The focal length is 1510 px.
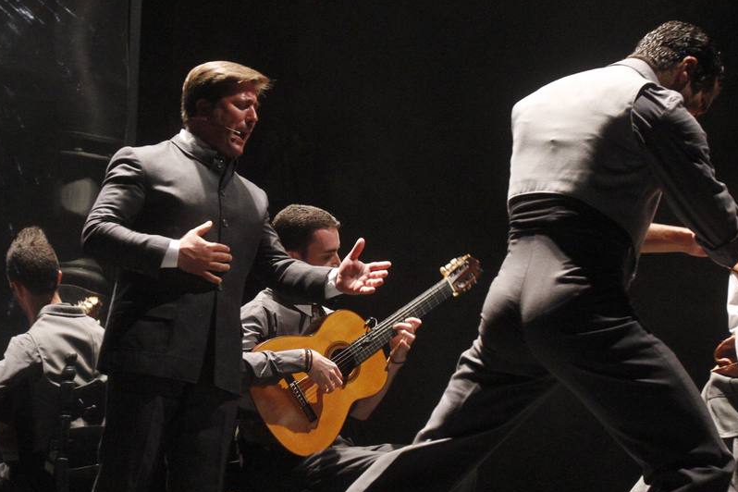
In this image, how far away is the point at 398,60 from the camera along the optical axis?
22.3 feet

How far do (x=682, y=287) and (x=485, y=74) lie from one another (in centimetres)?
133

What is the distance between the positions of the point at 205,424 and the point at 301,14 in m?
3.02

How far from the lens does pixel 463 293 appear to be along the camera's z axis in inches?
251

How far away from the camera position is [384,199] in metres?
6.71

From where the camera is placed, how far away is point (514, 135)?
370cm

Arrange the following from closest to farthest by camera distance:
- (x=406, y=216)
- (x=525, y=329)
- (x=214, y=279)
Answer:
(x=525, y=329)
(x=214, y=279)
(x=406, y=216)

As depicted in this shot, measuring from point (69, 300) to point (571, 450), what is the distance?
2063mm

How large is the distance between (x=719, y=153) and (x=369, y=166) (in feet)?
5.40

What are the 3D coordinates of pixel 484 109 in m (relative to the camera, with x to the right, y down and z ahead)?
(0.49, -0.58, 6.48)

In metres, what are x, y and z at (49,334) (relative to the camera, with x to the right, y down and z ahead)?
(-1.16, 0.32, 5.45)

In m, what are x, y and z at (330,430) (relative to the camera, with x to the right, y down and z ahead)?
(-0.14, 0.67, 5.48)

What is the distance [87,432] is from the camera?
5552 mm

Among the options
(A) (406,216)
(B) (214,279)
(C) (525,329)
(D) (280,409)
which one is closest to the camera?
(C) (525,329)

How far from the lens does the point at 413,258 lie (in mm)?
6576

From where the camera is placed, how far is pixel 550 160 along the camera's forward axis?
356 centimetres

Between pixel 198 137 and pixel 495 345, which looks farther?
pixel 198 137

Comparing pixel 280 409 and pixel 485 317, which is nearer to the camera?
pixel 485 317

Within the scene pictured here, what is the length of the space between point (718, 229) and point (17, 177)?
285 centimetres

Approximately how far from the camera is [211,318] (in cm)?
451

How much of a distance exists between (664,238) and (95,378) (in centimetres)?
252

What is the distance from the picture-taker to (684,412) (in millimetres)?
3337

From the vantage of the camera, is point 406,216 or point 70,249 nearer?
point 70,249
